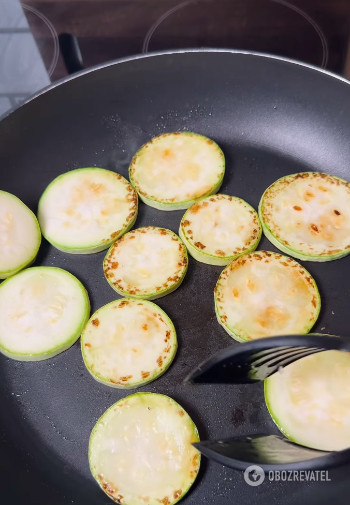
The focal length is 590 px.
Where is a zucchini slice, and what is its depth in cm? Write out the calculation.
Location: (266, 297)
Edge pixels: (215, 296), (319, 297)
Size in the image = √((319 − 215)² + (297 − 296)²) = 104 px
Real size ≈ 5.8 cm
Depth = focal length × real size ÷ size in the image = 590 × 5.8 ÷ 104 = 32.9 cm
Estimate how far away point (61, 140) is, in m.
0.383
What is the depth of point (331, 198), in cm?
35.7
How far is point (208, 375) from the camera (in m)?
0.275
